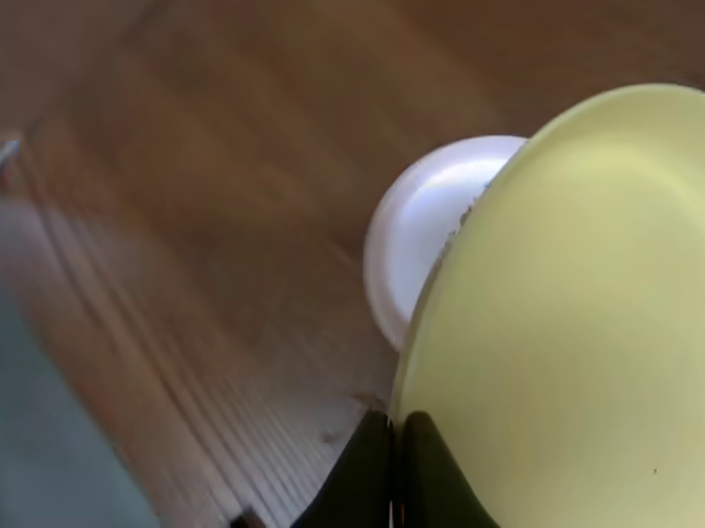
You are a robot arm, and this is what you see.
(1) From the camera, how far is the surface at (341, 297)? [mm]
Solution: 384 millimeters
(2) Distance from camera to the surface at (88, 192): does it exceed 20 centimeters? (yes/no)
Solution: yes
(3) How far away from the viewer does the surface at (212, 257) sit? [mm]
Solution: 417 millimeters
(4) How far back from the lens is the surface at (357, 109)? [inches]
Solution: 15.8 inches
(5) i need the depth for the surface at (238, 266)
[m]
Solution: 0.410 meters
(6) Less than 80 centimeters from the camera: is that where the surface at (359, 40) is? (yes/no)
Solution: yes
